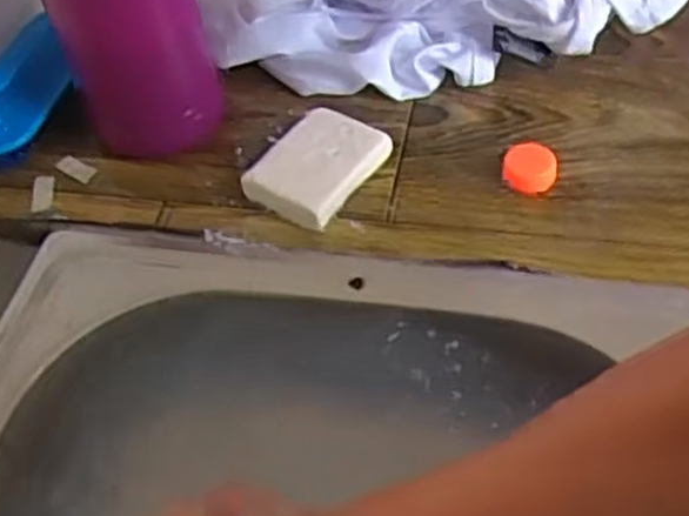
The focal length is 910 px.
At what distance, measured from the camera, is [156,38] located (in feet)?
1.77

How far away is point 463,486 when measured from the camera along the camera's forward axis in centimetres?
34.9

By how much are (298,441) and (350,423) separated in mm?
31

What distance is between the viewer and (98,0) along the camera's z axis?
0.51m

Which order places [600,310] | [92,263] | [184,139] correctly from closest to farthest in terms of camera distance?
[600,310] < [92,263] < [184,139]

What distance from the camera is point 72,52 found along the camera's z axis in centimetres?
54.7

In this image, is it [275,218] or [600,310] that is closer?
[600,310]

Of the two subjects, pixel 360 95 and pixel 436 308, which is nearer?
pixel 436 308

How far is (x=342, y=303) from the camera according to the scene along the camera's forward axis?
51.2 cm

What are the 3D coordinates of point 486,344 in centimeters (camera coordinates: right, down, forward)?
(7.8, 4.8, 49.7)

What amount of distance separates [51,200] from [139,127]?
0.236 ft

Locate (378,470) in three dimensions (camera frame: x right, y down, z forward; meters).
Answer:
(0.018, 0.115, 0.489)

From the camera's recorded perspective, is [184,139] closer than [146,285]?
No

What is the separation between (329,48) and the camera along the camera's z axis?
63.2 cm

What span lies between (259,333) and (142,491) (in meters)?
0.10

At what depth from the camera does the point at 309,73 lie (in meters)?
0.61

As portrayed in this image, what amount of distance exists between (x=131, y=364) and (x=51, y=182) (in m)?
0.15

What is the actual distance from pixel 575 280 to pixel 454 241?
7.3cm

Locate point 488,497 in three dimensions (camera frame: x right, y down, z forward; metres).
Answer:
(0.055, 0.092, 0.344)

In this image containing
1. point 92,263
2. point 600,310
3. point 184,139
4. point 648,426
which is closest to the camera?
point 648,426

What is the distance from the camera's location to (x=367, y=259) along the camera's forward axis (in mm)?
518

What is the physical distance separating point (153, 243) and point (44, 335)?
83mm

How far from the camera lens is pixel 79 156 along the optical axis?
1.979 feet
